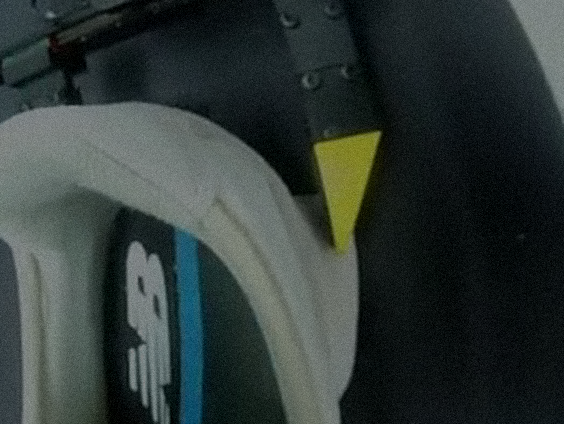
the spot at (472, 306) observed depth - 6.1 in
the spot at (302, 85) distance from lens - 5.3 in
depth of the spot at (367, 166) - 5.3 in
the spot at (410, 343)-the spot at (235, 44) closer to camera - the spot at (410, 343)
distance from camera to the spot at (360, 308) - 6.5 in
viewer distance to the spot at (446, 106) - 6.7 in
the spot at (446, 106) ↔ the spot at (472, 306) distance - 3.0 in
